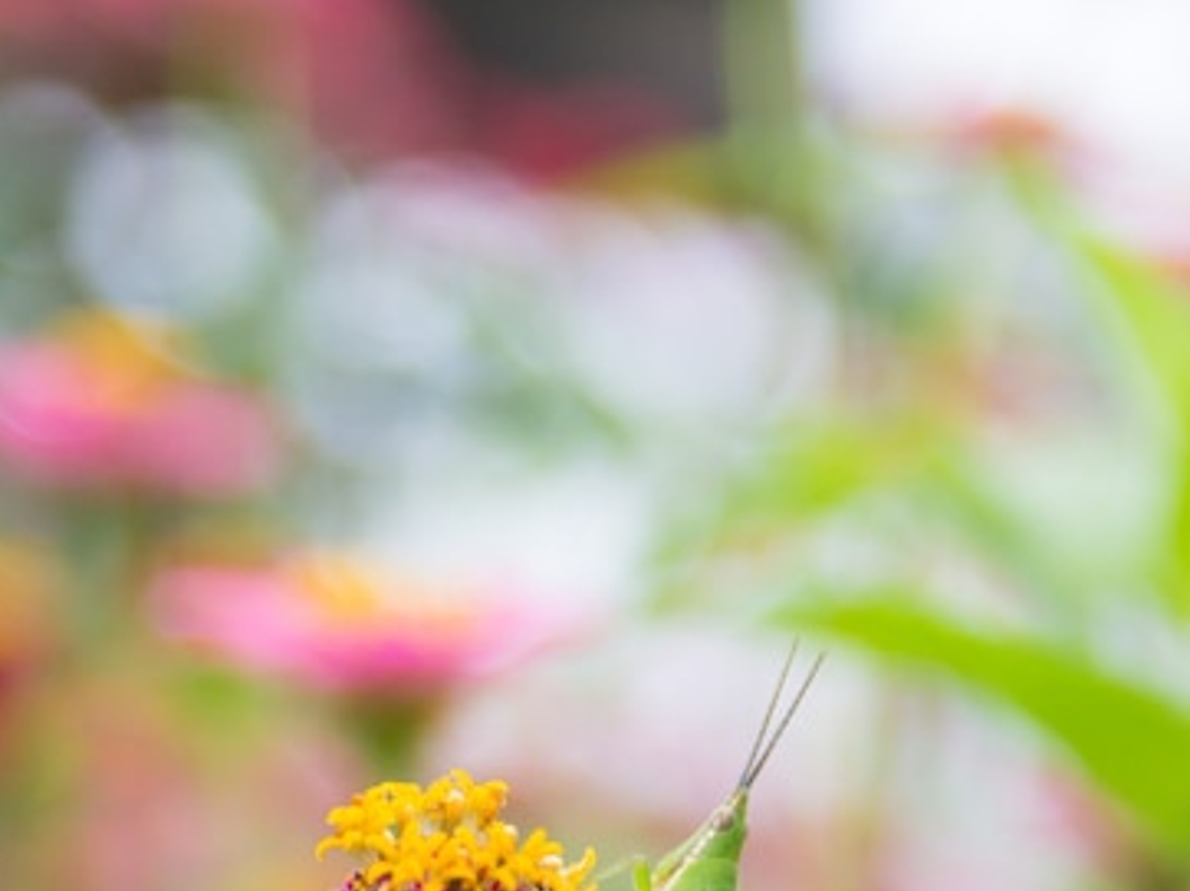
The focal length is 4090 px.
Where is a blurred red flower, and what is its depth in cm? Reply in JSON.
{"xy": [353, 626], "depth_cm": 45.3}
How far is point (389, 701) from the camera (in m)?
0.454
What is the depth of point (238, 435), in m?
0.595
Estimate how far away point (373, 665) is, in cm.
44.5
